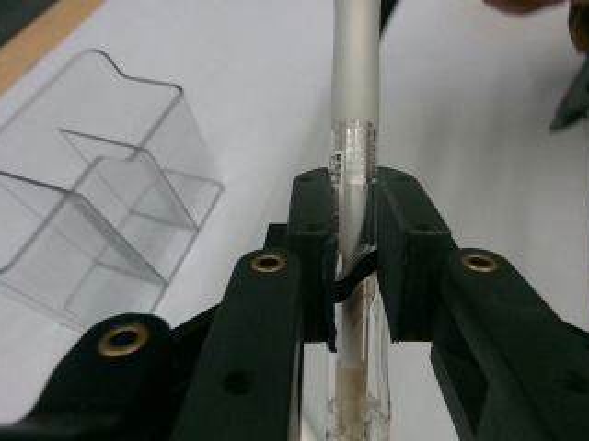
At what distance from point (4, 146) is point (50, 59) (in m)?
0.27

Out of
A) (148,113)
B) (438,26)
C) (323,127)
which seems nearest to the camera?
(148,113)

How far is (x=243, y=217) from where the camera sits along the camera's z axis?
0.911 feet

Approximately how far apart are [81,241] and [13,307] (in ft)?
0.42

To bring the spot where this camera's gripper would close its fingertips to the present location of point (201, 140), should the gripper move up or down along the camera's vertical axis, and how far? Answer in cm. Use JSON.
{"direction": "up", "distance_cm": 5.6}

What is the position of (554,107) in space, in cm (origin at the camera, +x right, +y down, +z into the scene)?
(19.9, -8.7, 28.9)

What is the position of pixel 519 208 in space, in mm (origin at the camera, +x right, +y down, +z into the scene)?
(146, -8, 248)

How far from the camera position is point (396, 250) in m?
0.08

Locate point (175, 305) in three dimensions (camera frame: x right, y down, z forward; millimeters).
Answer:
(-72, 52, 250)

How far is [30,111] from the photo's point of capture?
0.690ft

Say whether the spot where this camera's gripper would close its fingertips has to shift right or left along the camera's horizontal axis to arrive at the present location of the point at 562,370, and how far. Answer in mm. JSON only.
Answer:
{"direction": "right", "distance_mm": 17}

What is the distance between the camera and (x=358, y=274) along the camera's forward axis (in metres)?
0.09

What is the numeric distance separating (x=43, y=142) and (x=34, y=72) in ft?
0.82

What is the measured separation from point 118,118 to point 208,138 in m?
0.08

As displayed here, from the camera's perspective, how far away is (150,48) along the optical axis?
40.5 centimetres

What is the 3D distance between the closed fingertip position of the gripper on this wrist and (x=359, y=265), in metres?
0.02

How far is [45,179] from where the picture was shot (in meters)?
0.23

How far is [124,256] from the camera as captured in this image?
0.698ft

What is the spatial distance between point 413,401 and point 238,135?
0.23 m

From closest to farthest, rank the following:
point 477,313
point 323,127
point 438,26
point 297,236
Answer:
1. point 477,313
2. point 297,236
3. point 323,127
4. point 438,26

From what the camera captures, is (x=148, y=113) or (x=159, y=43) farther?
(x=159, y=43)

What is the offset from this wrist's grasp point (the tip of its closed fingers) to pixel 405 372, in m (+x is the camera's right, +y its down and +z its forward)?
(0.041, 0.074, 0.096)

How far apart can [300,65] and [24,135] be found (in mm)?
227

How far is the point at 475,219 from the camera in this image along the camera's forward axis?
0.25 metres

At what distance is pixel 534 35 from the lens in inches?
13.23

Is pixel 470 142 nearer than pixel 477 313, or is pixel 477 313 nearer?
pixel 477 313
